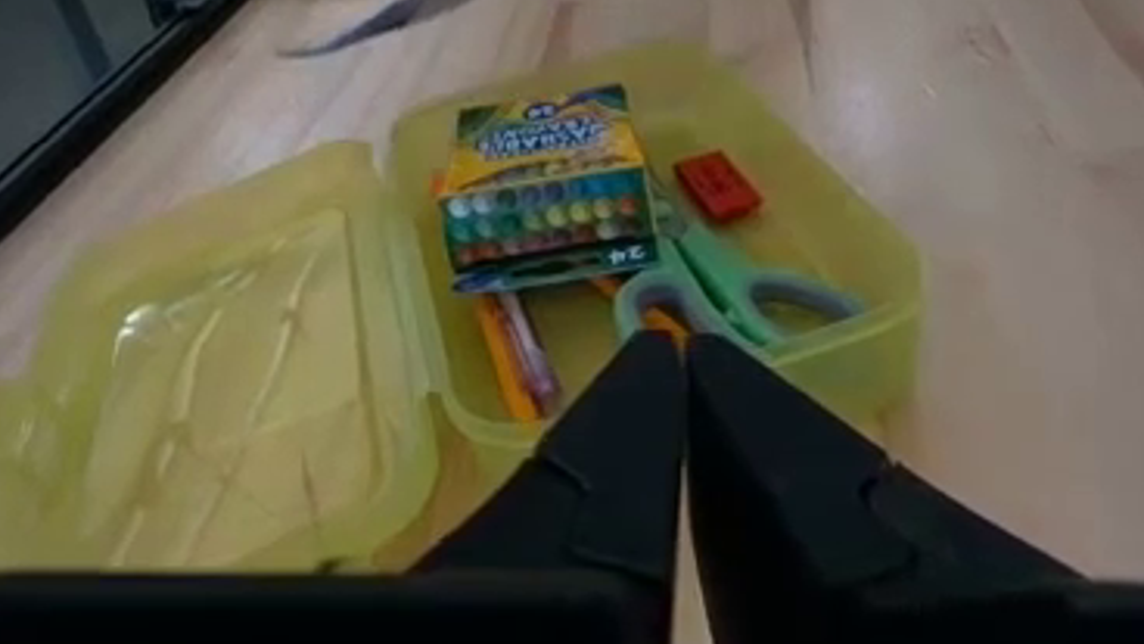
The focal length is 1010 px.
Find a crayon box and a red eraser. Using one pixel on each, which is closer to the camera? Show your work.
Crayon box: at (539, 185), depth: about 35.1 cm
Red eraser: at (719, 188), depth: about 38.8 cm
Depths: 35.1 < 38.8
Answer: crayon box
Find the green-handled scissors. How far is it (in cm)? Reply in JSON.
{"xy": [738, 303], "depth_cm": 31.7}
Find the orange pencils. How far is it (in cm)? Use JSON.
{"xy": [505, 359], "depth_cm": 31.5}
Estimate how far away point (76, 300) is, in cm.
39.7
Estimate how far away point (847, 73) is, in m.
0.47
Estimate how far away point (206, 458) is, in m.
0.32
